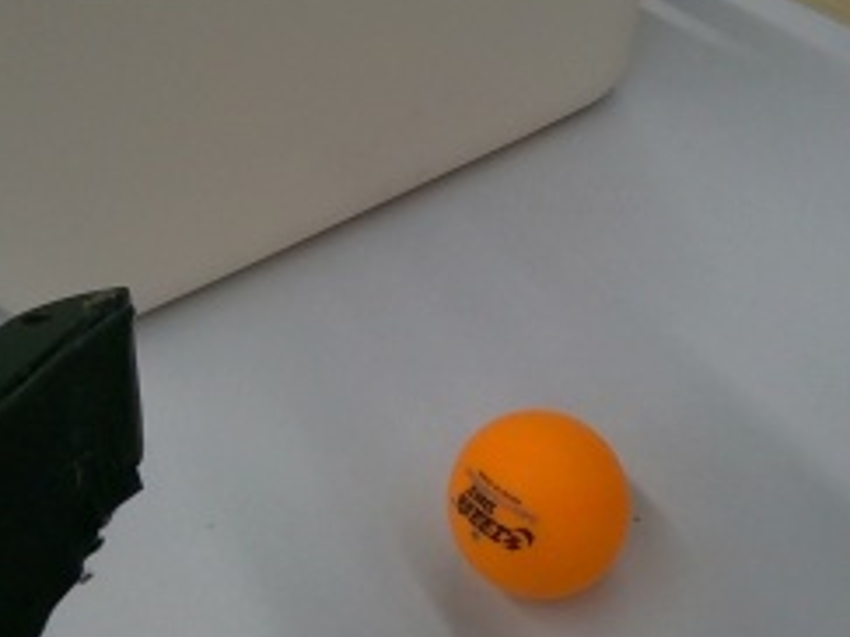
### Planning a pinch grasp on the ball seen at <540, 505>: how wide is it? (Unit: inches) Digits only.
1.5

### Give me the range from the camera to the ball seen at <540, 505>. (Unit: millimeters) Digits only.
152

